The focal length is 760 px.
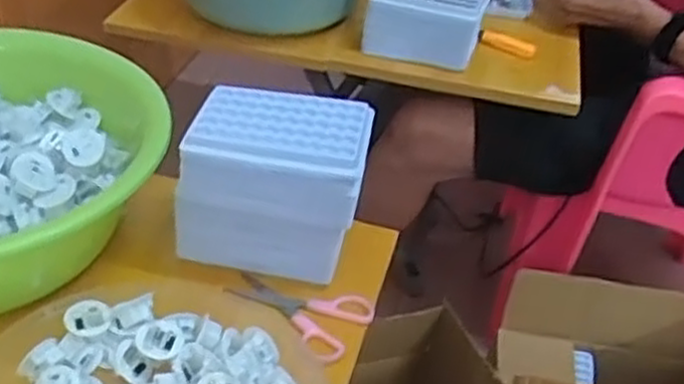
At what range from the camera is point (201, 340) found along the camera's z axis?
0.514 metres

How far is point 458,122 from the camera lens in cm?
99.7

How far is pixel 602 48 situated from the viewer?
101.6cm

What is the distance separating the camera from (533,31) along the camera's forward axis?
3.357 ft

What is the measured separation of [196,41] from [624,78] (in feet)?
1.753

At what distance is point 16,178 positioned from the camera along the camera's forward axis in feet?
1.784

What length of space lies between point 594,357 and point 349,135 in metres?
0.682

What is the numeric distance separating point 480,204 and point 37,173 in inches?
42.48

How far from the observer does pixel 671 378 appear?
1077 millimetres

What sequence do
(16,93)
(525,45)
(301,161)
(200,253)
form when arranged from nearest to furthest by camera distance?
(301,161) → (200,253) → (16,93) → (525,45)

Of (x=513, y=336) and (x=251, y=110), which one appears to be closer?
(x=251, y=110)

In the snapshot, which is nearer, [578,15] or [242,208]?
[242,208]

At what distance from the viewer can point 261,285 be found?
1.975ft

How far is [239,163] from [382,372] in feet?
1.854

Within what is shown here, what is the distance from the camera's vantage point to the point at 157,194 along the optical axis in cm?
66.5

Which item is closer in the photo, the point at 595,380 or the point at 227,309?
the point at 227,309

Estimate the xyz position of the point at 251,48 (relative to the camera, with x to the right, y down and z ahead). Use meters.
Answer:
(-0.110, -0.170, 0.927)

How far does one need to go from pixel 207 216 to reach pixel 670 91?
60.3 centimetres

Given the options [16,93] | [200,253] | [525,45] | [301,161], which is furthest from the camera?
[525,45]

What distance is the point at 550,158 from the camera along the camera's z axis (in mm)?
1059

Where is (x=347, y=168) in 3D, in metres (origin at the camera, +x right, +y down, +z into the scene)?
(0.003, -0.015, 0.531)

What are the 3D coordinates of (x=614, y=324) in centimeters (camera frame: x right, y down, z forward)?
(36.0, 18.0, 105.9)

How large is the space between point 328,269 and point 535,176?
1.862ft
